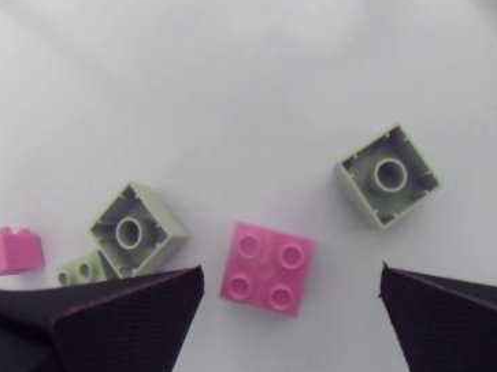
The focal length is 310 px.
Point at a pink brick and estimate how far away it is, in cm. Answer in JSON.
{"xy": [269, 253], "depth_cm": 11.6}
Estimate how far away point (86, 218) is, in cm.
14.0
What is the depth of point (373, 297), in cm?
13.0
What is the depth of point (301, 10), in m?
0.150
